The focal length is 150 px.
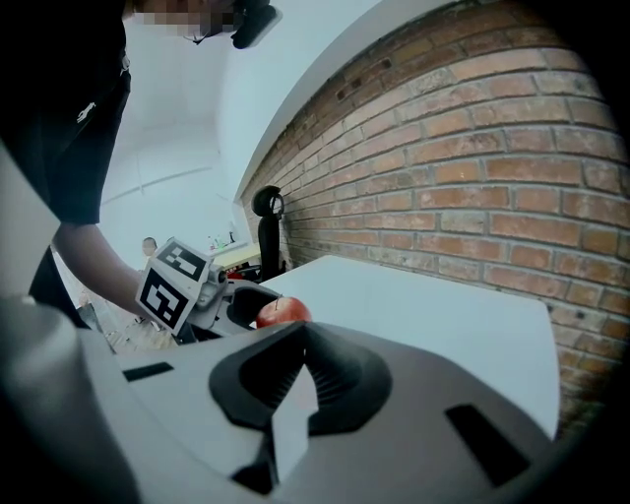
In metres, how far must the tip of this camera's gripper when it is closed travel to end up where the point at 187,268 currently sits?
0.138

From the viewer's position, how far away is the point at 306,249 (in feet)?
2.912

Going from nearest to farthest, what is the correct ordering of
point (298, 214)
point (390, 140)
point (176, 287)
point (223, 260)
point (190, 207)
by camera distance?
point (176, 287) < point (390, 140) < point (298, 214) < point (223, 260) < point (190, 207)

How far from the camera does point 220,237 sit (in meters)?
2.082

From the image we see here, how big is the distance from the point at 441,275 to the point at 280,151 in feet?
3.145

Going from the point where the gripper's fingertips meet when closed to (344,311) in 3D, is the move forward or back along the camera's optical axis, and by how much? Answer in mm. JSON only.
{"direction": "forward", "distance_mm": 226}

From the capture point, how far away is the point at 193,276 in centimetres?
13.4

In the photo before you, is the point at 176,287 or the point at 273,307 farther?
the point at 273,307

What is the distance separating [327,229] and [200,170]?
2.418 meters

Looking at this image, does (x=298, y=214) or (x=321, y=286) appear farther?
(x=298, y=214)

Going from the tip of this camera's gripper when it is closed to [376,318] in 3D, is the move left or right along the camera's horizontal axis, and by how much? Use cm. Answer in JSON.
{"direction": "right", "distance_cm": 14.2}

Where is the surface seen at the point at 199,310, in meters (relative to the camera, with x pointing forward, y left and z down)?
(0.134, 0.125, 0.066)

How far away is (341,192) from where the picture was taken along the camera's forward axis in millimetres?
531

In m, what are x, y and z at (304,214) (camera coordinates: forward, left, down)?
(0.782, 0.043, -0.198)

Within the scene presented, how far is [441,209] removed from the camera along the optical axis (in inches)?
11.16

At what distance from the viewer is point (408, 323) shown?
24.6cm

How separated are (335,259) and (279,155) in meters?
0.701

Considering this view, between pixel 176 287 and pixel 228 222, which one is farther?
pixel 228 222

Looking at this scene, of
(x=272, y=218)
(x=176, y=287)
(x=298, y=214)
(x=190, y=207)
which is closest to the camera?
(x=176, y=287)

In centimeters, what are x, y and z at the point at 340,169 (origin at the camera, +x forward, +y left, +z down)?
(49.7, -9.9, -29.5)

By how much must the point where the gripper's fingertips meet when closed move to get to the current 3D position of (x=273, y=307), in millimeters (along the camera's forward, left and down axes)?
(84, 47, 24)

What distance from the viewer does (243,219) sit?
7.208 feet

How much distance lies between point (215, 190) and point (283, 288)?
90.82 inches

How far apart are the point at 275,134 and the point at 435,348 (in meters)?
0.965

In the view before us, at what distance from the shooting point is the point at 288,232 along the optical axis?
40.50 inches

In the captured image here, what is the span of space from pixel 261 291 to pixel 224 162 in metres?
2.308

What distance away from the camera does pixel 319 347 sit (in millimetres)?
88
